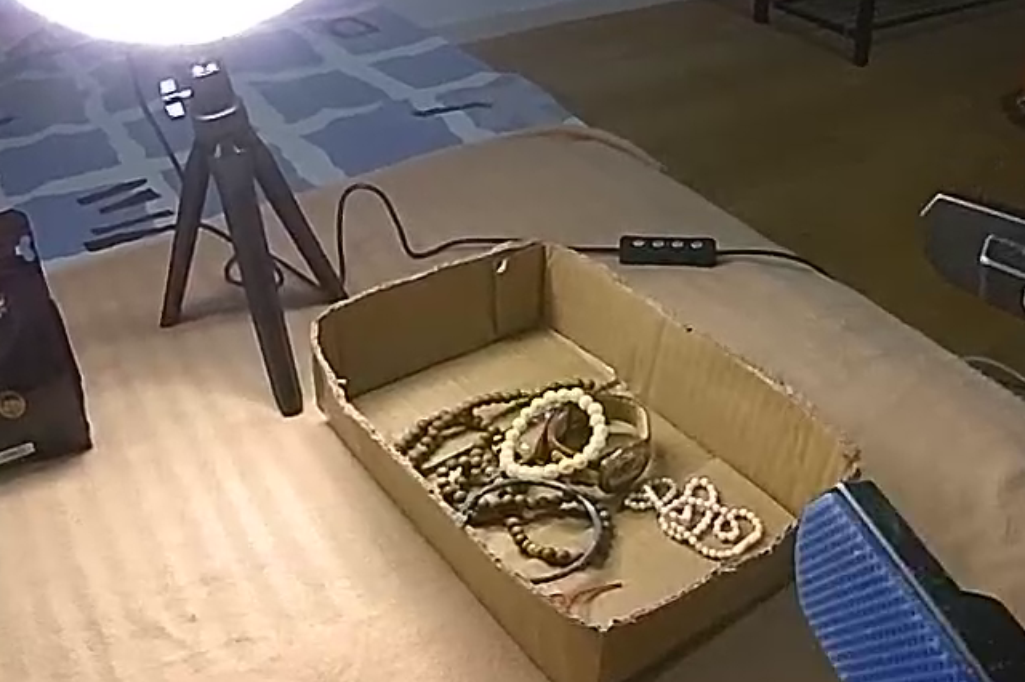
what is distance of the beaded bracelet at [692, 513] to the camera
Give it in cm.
45.6 cm
